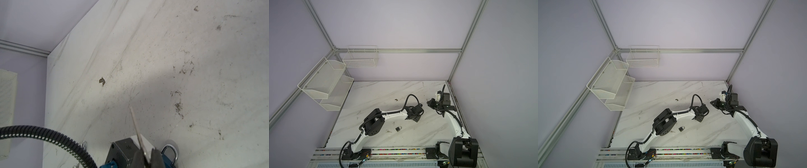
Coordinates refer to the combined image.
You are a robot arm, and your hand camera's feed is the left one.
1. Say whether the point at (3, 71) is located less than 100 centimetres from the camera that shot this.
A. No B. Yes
B.
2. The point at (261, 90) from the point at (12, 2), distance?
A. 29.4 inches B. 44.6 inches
A.
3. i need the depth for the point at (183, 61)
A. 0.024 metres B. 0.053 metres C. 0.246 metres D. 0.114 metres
C.
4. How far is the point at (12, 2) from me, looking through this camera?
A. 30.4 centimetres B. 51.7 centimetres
B.
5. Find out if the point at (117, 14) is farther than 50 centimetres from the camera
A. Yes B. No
B.
